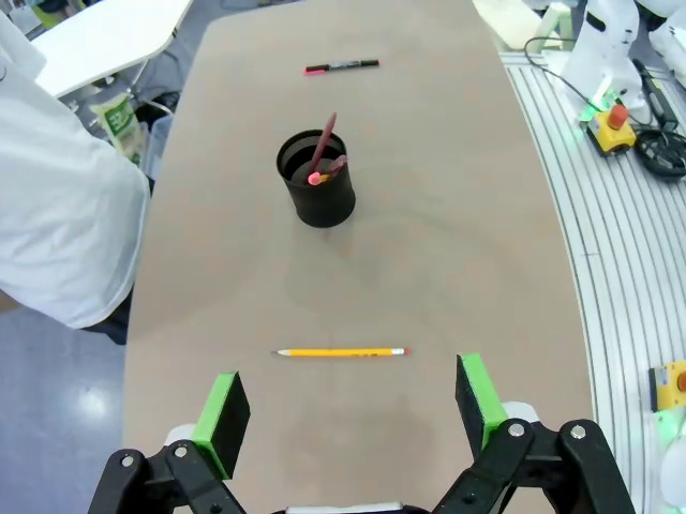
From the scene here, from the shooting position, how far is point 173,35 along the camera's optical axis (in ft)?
2.559

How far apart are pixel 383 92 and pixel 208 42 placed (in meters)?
0.436

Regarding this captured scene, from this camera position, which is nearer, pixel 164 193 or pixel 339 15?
pixel 164 193

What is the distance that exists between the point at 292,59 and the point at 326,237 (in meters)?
0.384

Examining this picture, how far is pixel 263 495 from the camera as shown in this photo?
394 mm

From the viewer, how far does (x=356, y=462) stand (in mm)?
398

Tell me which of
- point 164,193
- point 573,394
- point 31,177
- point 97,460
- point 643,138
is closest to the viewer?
point 573,394

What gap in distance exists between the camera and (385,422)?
41.2cm

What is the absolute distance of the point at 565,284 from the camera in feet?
1.444

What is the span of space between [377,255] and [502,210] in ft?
0.589

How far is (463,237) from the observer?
1.579 feet

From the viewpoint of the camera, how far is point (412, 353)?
437 mm

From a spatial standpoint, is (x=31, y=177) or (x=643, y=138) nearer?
(x=31, y=177)

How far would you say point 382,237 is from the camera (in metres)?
0.496

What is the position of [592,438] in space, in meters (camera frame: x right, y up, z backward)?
(0.065, -0.045, -0.081)

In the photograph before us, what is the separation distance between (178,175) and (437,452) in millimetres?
549

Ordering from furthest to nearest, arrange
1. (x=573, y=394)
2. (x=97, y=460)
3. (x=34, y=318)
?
(x=34, y=318) > (x=97, y=460) > (x=573, y=394)

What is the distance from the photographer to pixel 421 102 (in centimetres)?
57.4

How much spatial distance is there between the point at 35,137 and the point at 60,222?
0.457ft

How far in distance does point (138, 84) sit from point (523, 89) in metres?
2.342

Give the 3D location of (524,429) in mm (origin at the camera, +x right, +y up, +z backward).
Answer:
(48, -44, -90)

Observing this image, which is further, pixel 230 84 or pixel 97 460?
pixel 97 460

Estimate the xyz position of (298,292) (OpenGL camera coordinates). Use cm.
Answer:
(-5.8, -3.2, -48.2)
